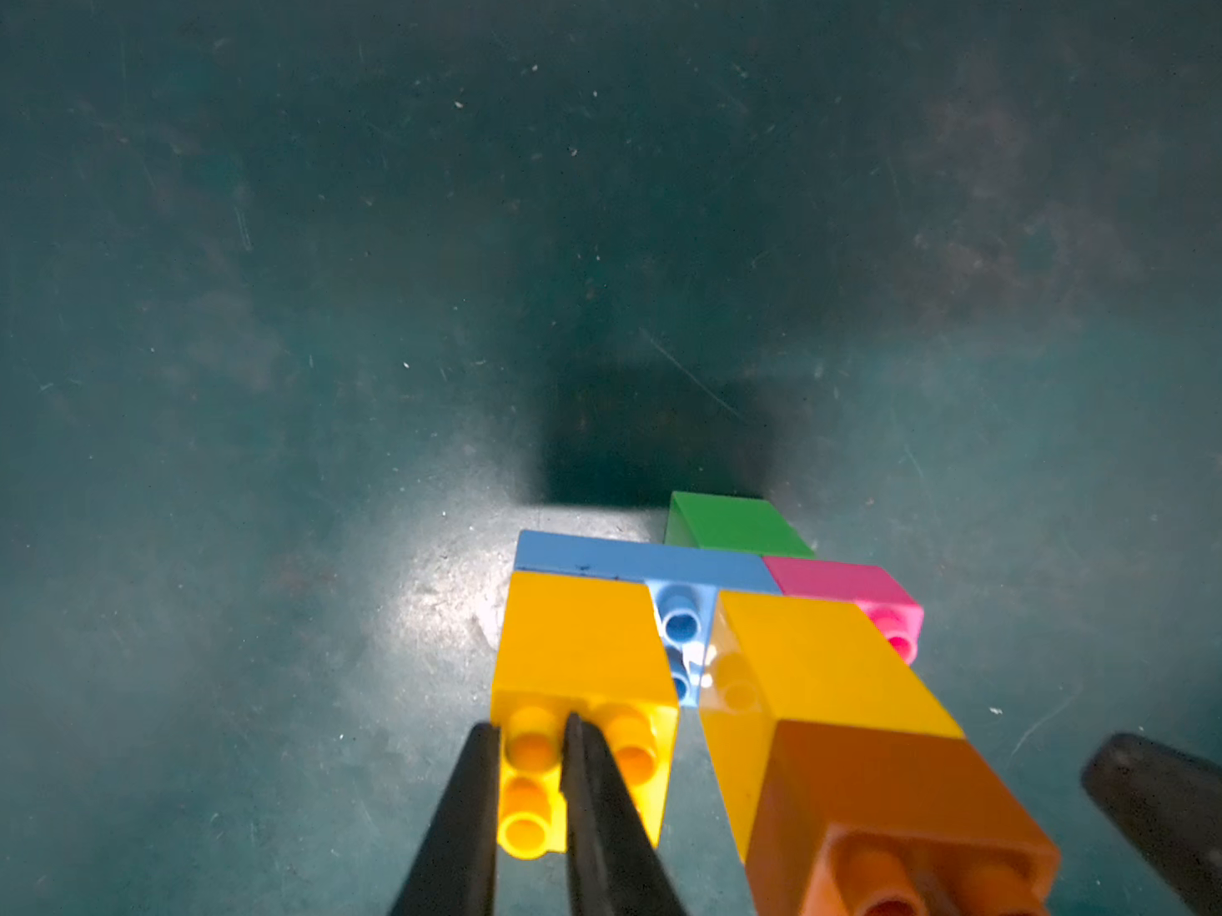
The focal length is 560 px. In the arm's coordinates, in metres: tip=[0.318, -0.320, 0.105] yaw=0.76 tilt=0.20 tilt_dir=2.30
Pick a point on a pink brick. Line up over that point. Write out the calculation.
Pink brick: at (813, 580)
Spot straight below the gripper: (537, 763)
Error right in the image ≈ 0.063 m
Error up in the image ≈ 0.013 m
Image right, in the arm's axes = (cos(yaw), sin(yaw)) = (cos(0.76), sin(0.76)) = (0.725, 0.689)
Image up, in the arm's axes = (-sin(yaw), cos(yaw)) = (-0.689, 0.725)
Move = error right · image right + error up · image up = 0.063 · (0.725, 0.689) + 0.013 · (-0.689, 0.725) = (0.037, 0.053) m
Goal = tip + move = (0.318, -0.320) + (0.037, 0.053) = (0.355, -0.267) m
Distance to move = √(0.037² + 0.053²) = 0.065 m
Lined up before the move (within 0.02 m)? 0.065 ≥ 0.02, so no
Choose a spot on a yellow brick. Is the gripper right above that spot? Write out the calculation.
Yellow brick: at (580, 639)
Spot straight below the gripper: (537, 763)
Error right in the image ≈ 0.008 m
Error up in the image ≈ 0.014 m
Image right, in the arm's axes = (cos(yaw), sin(yaw)) = (cos(0.76), sin(0.76)) = (0.725, 0.689)
Image up, in the arm's axes = (-sin(yaw), cos(yaw)) = (-0.689, 0.725)
Move = error right · image right + error up · image up = 0.008 · (0.725, 0.689) + 0.014 · (-0.689, 0.725) = (-0.004, 0.016) m
Goal = tip + move = (0.318, -0.320) + (-0.004, 0.016) = (0.314, -0.304) m
Distance to move = √((-0.004)² + 0.016²) = 0.016 m
Lined up (within 0.02 m)? 0.016 < 0.02, so yes
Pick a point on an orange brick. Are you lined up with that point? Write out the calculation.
Orange brick: at (897, 844)
Spot straight below the gripper: (537, 763)
Error right in the image ≈ 0.046 m
Error up in the image ≈ 0.008 m (as if seen from straight overhead; perspective puts the point's pixel below the landing spot)
Image right, in the arm's axes = (cos(yaw), sin(yaw)) = (cos(0.76), sin(0.76)) = (0.725, 0.689)
Image up, in the arm's axes = (-sin(yaw), cos(yaw)) = (-0.689, 0.725)
Move = error right · image right + error up · image up = 0.046 · (0.725, 0.689) + 0.008 · (-0.689, 0.725) = (0.028, 0.037) m
Goal = tip + move = (0.318, -0.320) + (0.028, 0.037) = (0.346, -0.283) m
Distance to move = √(0.028² + 0.037²) = 0.046 m
Lined up (within 0.02 m)? 0.046 ≥ 0.02, so no
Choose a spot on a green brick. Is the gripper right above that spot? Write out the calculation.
Green brick: at (707, 521)
Spot straight below the gripper: (537, 763)
Error right in the image ≈ 0.048 m
Error up in the image ≈ 0.014 m
Image right, in the arm's axes = (cos(yaw), sin(yaw)) = (cos(0.76), sin(0.76)) = (0.725, 0.689)
Image up, in the arm's axes = (-sin(yaw), cos(yaw)) = (-0.689, 0.725)
Move = error right · image right + error up · image up = 0.048 · (0.725, 0.689) + 0.014 · (-0.689, 0.725) = (0.025, 0.043) m
Goal = tip + move = (0.318, -0.320) + (0.025, 0.043) = (0.343, -0.277) m
Distance to move = √(0.025² + 0.043²) = 0.050 m
Lined up (within 0.02 m)? 0.050 ≥ 0.02, so no
